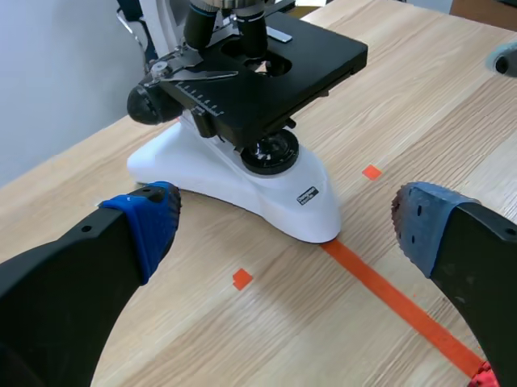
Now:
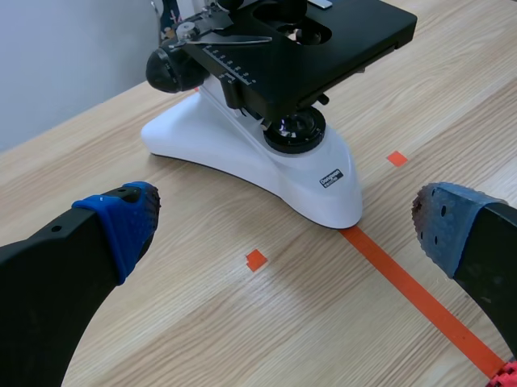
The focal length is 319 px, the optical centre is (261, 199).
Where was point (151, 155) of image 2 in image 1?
[137, 184]
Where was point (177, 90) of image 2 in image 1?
[158, 122]
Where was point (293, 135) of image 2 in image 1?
[268, 157]
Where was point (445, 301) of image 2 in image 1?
[424, 306]
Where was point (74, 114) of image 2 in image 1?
[65, 147]
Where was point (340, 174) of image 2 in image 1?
[315, 191]
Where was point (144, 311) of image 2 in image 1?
[135, 337]
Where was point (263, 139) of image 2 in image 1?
[241, 162]
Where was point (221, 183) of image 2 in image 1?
[206, 206]
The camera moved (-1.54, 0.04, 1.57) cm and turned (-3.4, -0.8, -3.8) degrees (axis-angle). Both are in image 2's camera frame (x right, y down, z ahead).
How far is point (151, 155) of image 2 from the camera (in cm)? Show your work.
In image 1: (137, 184)
Lens distortion: small
Without the rotation = (137, 184) rotated by (3.4, 0.8, 3.8) degrees = (143, 157)
Shift in x = 143 − 151 = -8 px, too small to triangulate
Depth by eye ≈ 43.8 cm
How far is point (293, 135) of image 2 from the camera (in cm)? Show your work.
In image 1: (268, 157)
Lens distortion: small
Without the rotation = (268, 157) rotated by (3.4, 0.8, 3.8) degrees = (276, 138)
Shift in x = 276 − 293 = -17 px
Pixels from centre = 276 − 261 = 15 px
Depth = (focal length × move right − pixels from centre × move ahead) / shift = (319 × (-1.54) − 15 × 1.57) / (-17) = (-491.26 − 23.55) / (-17) = -514.81 / (-17) = 30.3 cm
